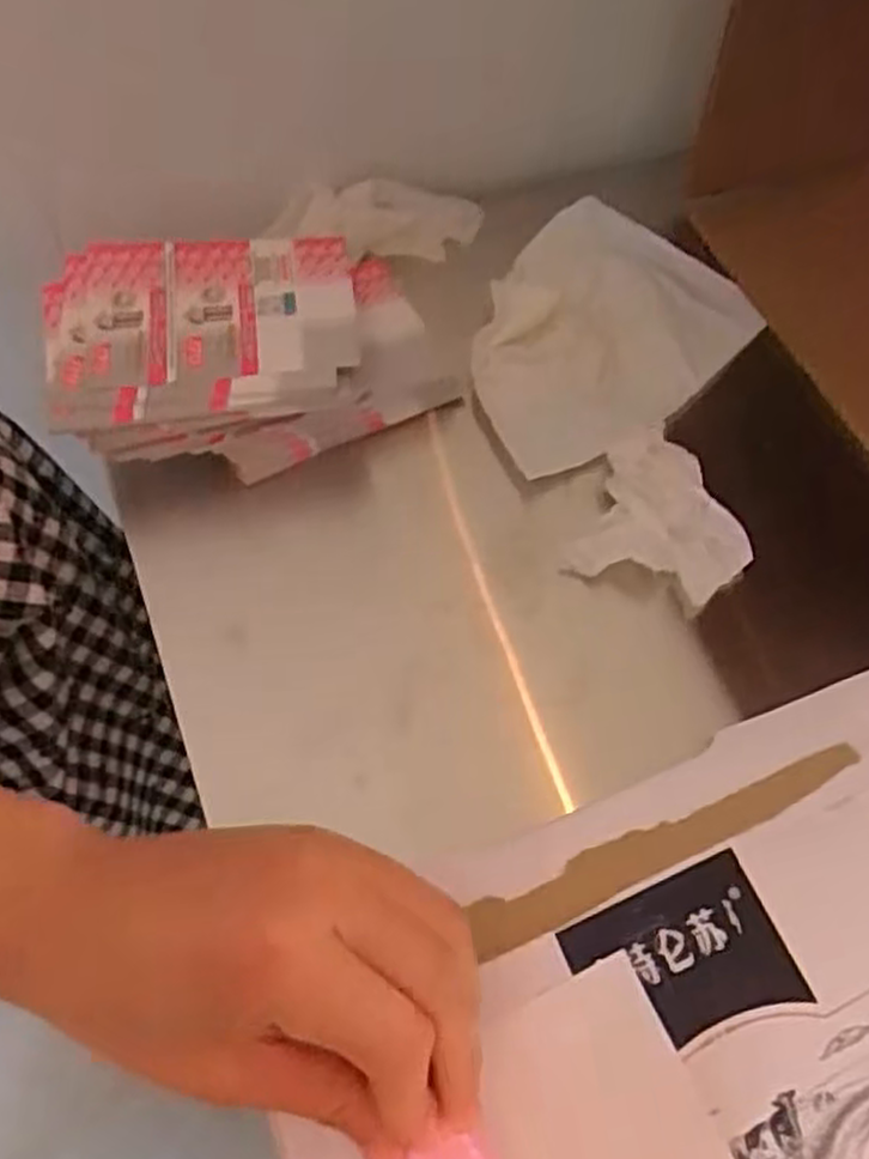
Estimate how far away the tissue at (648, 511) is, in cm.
38.9
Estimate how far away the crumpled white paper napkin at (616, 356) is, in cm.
44.5
